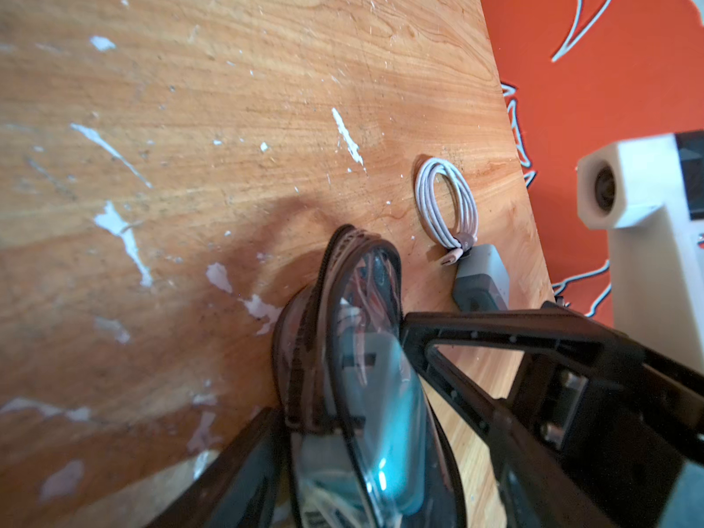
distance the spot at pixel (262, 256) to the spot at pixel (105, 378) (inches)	1.9
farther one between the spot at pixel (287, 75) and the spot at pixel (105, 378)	spot at pixel (287, 75)
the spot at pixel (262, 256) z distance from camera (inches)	4.3
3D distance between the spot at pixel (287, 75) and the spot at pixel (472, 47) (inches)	12.5
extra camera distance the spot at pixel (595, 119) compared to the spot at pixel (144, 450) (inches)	12.8
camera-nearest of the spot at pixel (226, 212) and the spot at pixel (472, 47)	spot at pixel (226, 212)
